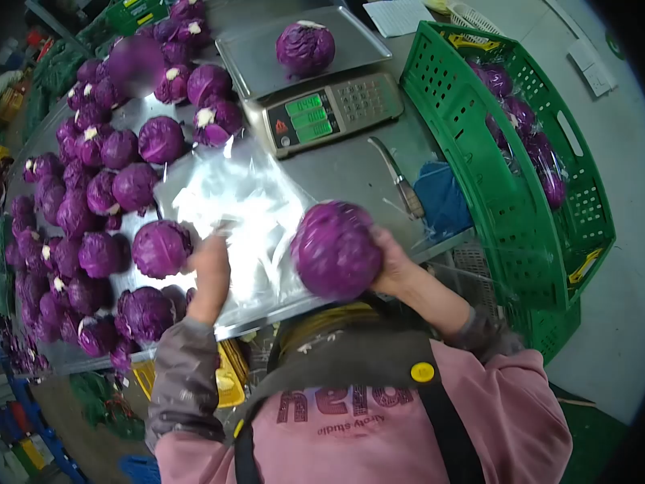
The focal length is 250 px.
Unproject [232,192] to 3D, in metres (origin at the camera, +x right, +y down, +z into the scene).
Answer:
(-0.183, -0.102, 0.478)

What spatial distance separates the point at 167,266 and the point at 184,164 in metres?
0.237

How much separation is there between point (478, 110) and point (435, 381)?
1.447ft

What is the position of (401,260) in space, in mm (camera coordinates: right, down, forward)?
(92, 21, 278)

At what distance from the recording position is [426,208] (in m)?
0.531

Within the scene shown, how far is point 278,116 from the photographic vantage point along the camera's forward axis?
43.8 cm

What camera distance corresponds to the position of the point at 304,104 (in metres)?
0.442

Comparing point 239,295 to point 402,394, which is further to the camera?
point 239,295

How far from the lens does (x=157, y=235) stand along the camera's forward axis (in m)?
0.374

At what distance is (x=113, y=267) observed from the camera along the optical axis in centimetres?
46.3

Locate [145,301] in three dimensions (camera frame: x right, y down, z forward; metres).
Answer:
(-0.338, 0.116, 0.378)

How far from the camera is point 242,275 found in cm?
47.7

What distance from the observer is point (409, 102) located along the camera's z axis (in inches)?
21.09

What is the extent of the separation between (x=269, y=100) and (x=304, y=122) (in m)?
0.084

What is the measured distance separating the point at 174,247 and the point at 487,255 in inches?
24.99

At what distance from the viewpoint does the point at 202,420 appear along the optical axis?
23.9 centimetres

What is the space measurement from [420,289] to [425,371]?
0.118m

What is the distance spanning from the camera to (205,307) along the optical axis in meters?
0.304

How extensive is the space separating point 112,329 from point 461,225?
87.9 centimetres
